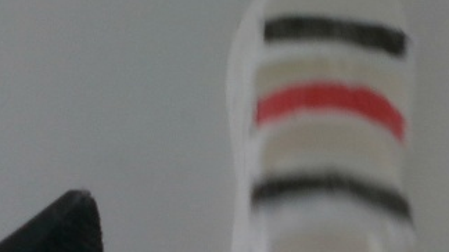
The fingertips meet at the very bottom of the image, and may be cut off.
<question>How far is the shoe seen at (x=327, y=132) from the end of the gripper fingers?
A: 2.7 centimetres
B: 5.0 centimetres</question>
<answer>B</answer>
